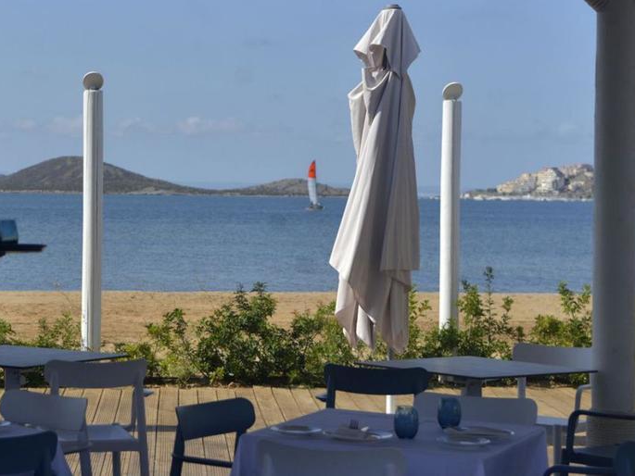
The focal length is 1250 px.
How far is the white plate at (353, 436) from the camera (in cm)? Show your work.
Opposite edges: (322, 435), (392, 435)
Real span ≈ 23.6 cm
Span in pixels = 392 − 322 = 70 px
Depth = focal length × real span ÷ span in pixels = 1250 × 23.6 ÷ 70 = 421.4 cm
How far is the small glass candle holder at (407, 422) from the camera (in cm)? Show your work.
Opposite edges: (405, 406), (405, 439)
Real span ≈ 11.0 cm
Span in pixels = 439 − 406 = 33 px
Depth = focal length × real span ÷ span in pixels = 1250 × 11.0 ÷ 33 = 416.7 cm
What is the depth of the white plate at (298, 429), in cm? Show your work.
Opposite edges: (269, 428), (321, 432)
Real span ≈ 17.7 cm
Span in pixels = √((321 − 269)² + (432 − 428)²) = 52 px
Depth = focal length × real span ÷ span in pixels = 1250 × 17.7 ÷ 52 = 425.5 cm
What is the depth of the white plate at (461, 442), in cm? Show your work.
Opposite edges: (438, 441), (491, 442)
Real span ≈ 17.3 cm
Span in pixels = √((491 − 438)² + (442 − 441)²) = 53 px
Depth = focal length × real span ÷ span in pixels = 1250 × 17.3 ÷ 53 = 408.0 cm
